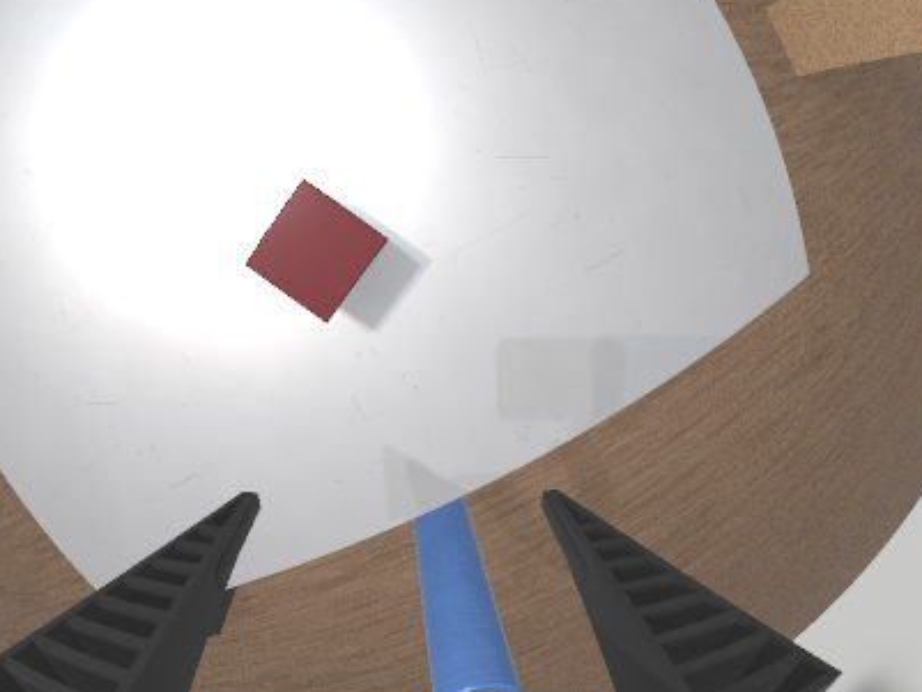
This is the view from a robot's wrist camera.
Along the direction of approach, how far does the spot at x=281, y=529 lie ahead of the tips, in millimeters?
116 mm ahead.
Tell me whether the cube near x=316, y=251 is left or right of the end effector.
Hmm, left.
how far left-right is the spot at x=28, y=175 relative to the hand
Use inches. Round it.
It's 10 in left.
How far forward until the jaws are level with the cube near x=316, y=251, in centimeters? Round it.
7 cm forward.
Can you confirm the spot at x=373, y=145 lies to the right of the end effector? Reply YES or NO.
NO
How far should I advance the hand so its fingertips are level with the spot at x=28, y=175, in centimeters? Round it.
11 cm or so.
